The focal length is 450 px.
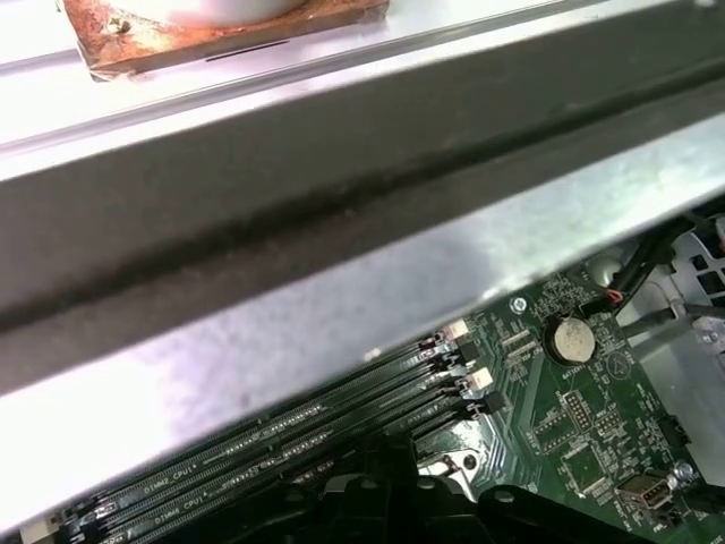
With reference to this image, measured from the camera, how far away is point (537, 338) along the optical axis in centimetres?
19.9

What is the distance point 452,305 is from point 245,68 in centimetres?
23.2

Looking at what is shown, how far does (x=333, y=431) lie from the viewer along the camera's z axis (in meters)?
0.17

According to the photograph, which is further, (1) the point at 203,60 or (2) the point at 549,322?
(1) the point at 203,60

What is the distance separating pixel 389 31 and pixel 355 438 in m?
0.21

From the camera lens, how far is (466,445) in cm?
17.9

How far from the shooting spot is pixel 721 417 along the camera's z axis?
0.734 feet

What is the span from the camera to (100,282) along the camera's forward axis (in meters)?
0.03

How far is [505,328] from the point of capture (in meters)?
0.20

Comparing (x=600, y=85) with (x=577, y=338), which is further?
(x=577, y=338)

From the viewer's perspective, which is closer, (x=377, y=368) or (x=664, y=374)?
(x=377, y=368)

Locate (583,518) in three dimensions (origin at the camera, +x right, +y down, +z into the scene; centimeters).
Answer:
(4.0, 4.4, 8.1)

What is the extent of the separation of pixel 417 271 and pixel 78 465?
2.2 centimetres

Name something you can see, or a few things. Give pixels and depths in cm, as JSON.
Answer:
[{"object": "coin battery", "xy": [569, 336], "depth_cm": 19.6}, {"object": "case wall", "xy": [341, 227], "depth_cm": 3.0}]

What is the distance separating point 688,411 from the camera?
8.68 inches

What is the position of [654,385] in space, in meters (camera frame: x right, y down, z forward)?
(0.146, 0.054, 0.221)

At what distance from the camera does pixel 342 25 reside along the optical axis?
0.24 metres

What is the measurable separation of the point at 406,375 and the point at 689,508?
13.9 centimetres
